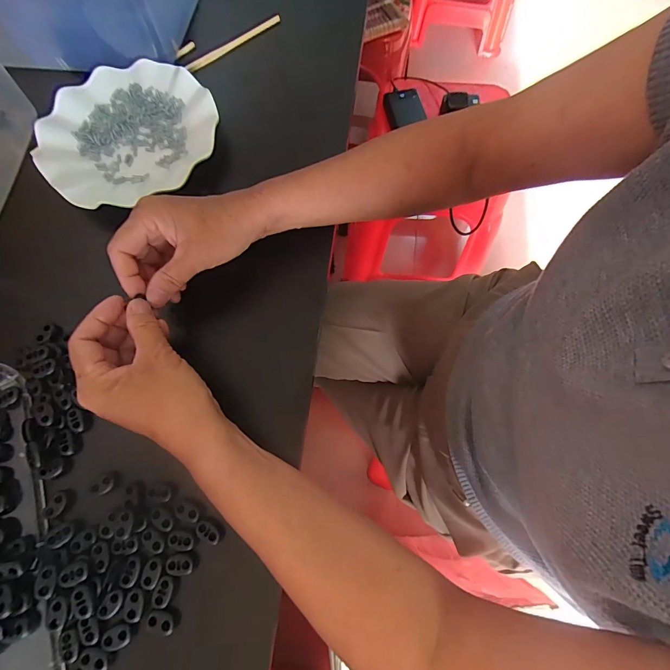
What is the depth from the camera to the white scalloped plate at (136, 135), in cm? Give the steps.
Edges: (34, 134), (215, 134)
Physical span across the view ≈ 19.7 cm
Apparent span = 215 - 34 = 181 px
Focal length ≈ 360 px
Distance = focal length * physical span / apparent span = 360 * 19.7 / 181 = 39.2 cm
